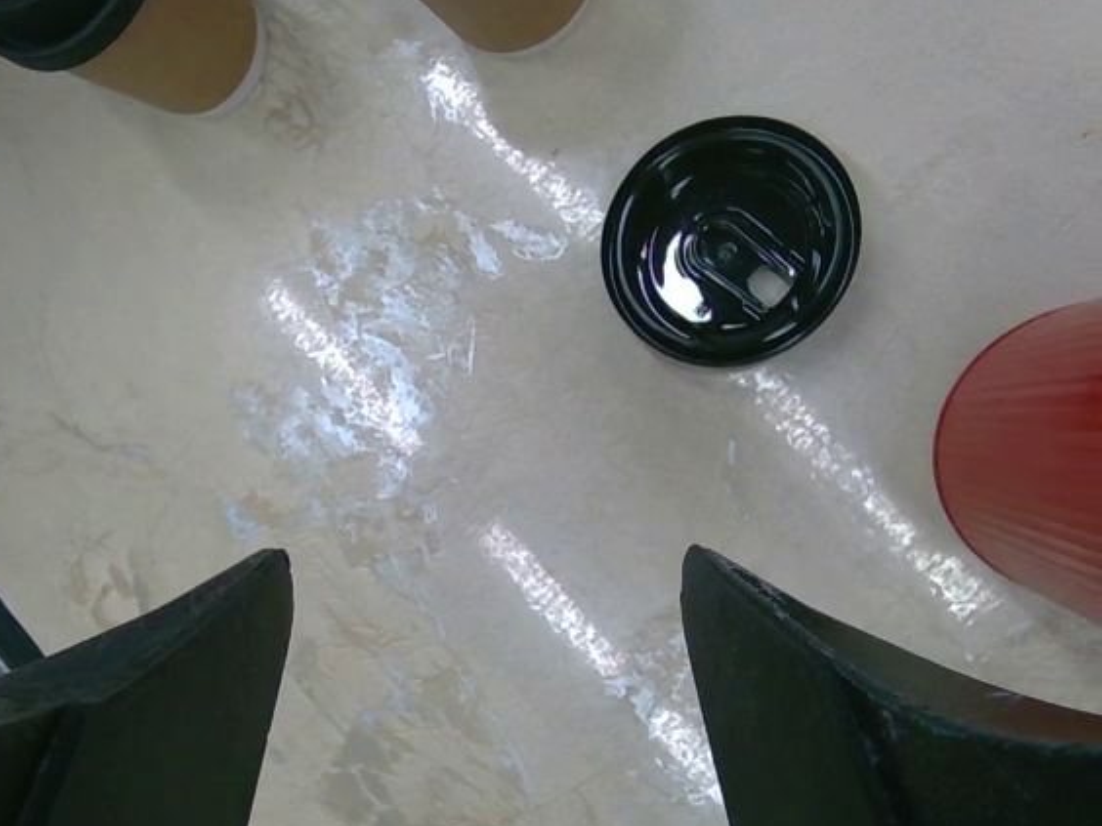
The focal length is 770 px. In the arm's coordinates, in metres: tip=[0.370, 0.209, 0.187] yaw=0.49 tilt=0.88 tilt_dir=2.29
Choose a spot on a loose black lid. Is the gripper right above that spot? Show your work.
Loose black lid: at (731, 237)
Going straight down, the gripper lands at: (601, 503)
Offset right in the picture ≈ 0.051 m
Offset up in the picture ≈ 0.101 m
Picture right, in the arm's axes = (cos(yaw), sin(yaw)) = (cos(0.49), sin(0.49)) = (0.882, 0.471)
Picture up, in the arm's axes = (-sin(yaw), cos(yaw)) = (-0.471, 0.882)
Move = offset right × picture right + offset up × picture up = 0.051 × (0.882, 0.471) + 0.101 × (-0.471, 0.882) = (-0.003, 0.113) m
New position = tip + move = (0.370, 0.209) + (-0.003, 0.113) = (0.367, 0.322) m
Distance to move = √((-0.003)² + 0.113²) = 0.113 m
Lined up (within 0.02 m)? 0.113 ≥ 0.02, so no
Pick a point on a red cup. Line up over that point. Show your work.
Red cup: at (1034, 461)
Going straight down, the gripper lands at: (601, 503)
Offset right in the picture ≈ 0.124 m
Offset up in the picture ≈ 0.019 m
Picture right, in the arm's axes = (cos(yaw), sin(yaw)) = (cos(0.49), sin(0.49)) = (0.882, 0.471)
Picture up, in the arm's axes = (-sin(yaw), cos(yaw)) = (-0.471, 0.882)
Move = offset right × picture right + offset up × picture up = 0.124 × (0.882, 0.471) + 0.019 × (-0.471, 0.882) = (0.100, 0.075) m
New position = tip + move = (0.370, 0.209) + (0.100, 0.075) = (0.470, 0.284) m
Distance to move = √(0.100² + 0.075²) = 0.125 m
Lined up to begin with (within 0.02 m)? 0.125 ≥ 0.02, so no
